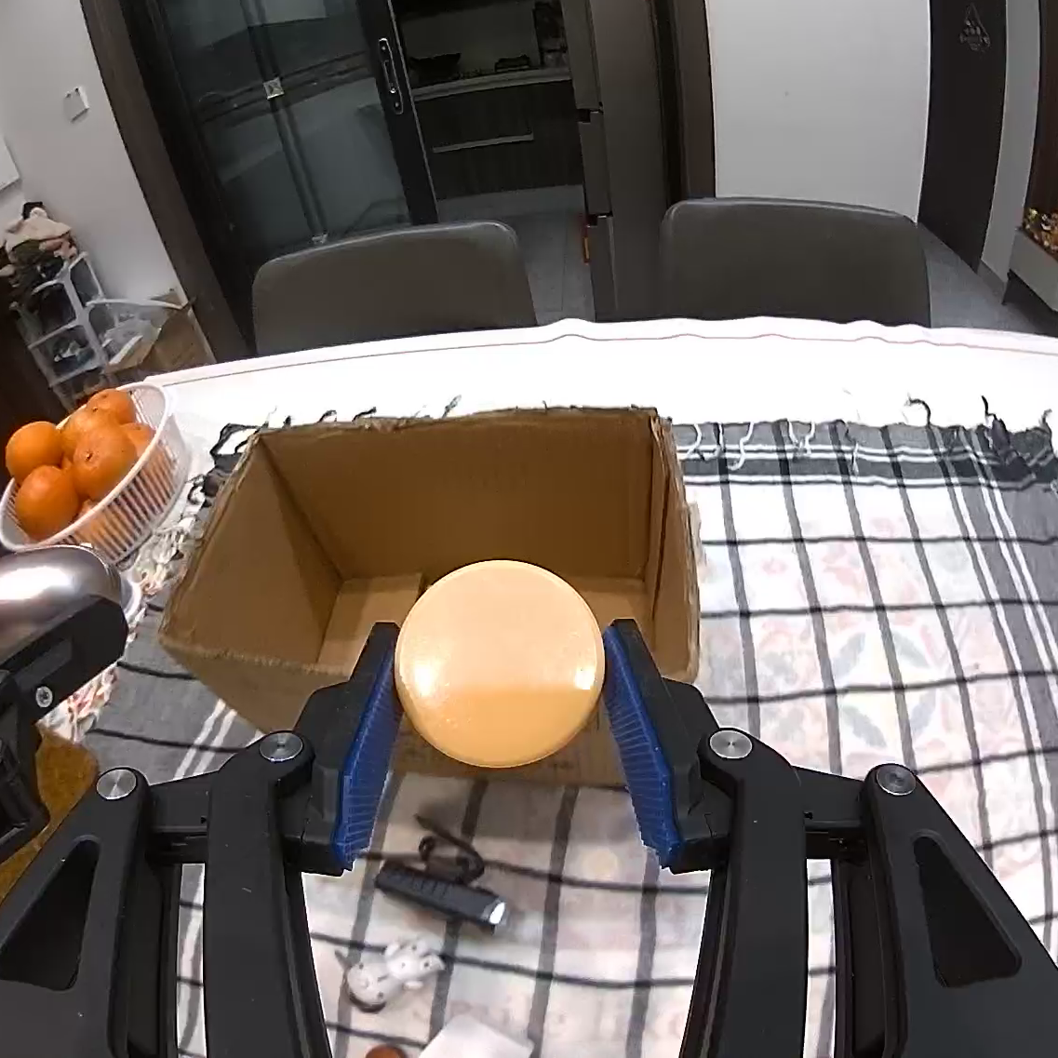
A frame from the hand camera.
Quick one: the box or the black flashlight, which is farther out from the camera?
the box
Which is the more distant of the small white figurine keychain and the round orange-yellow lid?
the small white figurine keychain
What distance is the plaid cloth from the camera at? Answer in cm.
approx. 30.2 cm
